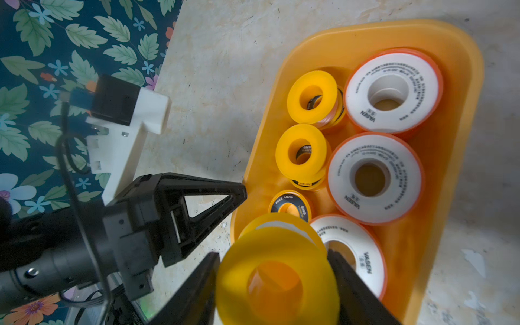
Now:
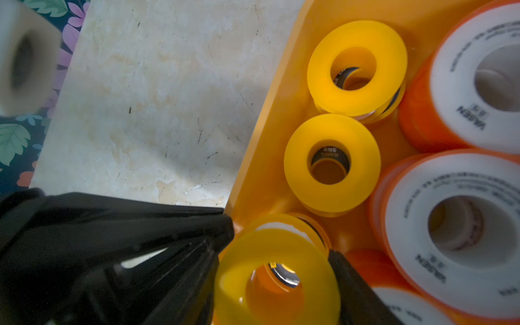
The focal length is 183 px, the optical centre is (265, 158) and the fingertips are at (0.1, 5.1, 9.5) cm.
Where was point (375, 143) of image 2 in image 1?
[323, 137]
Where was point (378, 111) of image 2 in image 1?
[332, 120]
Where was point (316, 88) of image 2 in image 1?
[292, 110]
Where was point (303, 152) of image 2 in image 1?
[285, 148]
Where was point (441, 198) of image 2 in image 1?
[355, 162]
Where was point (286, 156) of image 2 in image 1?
[276, 152]
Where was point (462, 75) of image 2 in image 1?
[361, 94]
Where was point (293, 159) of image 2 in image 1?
[280, 153]
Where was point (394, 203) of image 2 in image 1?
[332, 169]
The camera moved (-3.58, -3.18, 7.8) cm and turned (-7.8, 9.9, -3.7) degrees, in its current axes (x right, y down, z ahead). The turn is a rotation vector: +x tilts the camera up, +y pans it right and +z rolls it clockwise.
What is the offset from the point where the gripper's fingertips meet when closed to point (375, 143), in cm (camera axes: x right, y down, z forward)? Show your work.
In image 1: (323, 137)
Lens distortion: small
Corrected for the turn = (323, 137) rotated by (7.8, -9.9, 3.7) degrees = (293, 115)
Disparity in x = 293 − 375 = -82 px
Pixels from centre = 293 − 265 = 28 px
Depth = (focal length × move right − pixels from centre × move ahead) / disparity = (183 × (-3.58) − 28 × 7.8) / (-82) = (-655.14 − 218.4) / (-82) = -873.54 / (-82) = 10.7 cm
Right of the camera = (x − centre x) × depth / focal length = (375 − 265) × 10.7 / 183 = 6.4 cm
Down from the camera = (y − centre y) × depth / focal length = (143 − 158) × 10.7 / 183 = -0.9 cm
Offset = (right, down, depth) − fingertips = (6.4, -0.9, 10.7) − (0.1, 5.1, 9.5) = (6.3, -6.0, 1.2) cm
Would the fingertips close on that exact spot? no
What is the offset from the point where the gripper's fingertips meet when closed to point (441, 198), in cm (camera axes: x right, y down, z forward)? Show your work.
In image 1: (355, 162)
Lens distortion: small
Corrected for the turn = (355, 162) rotated by (7.8, -9.9, 3.7) degrees = (319, 142)
Disparity in x = 319 − 441 = -122 px
Pixels from centre = 319 − 265 = 54 px
Depth = (focal length × move right − pixels from centre × move ahead) / disparity = (183 × (-3.58) − 54 × 7.8) / (-122) = (-655.14 − 421.2) / (-122) = -1076.34 / (-122) = 8.8 cm
Right of the camera = (x − centre x) × depth / focal length = (441 − 265) × 8.8 / 183 = 8.5 cm
Down from the camera = (y − centre y) × depth / focal length = (198 − 158) × 8.8 / 183 = 1.9 cm
Offset = (right, down, depth) − fingertips = (8.5, 1.9, 8.8) − (0.1, 5.1, 9.5) = (8.4, -3.2, -0.7) cm
Would the fingertips close on that exact spot? no
